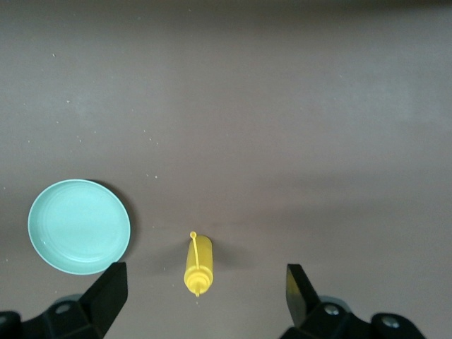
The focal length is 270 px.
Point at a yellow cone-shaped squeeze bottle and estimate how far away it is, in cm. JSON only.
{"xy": [198, 277], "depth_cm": 43.8}
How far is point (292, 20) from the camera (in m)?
0.531
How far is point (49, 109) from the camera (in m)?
0.529
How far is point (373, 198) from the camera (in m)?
0.593
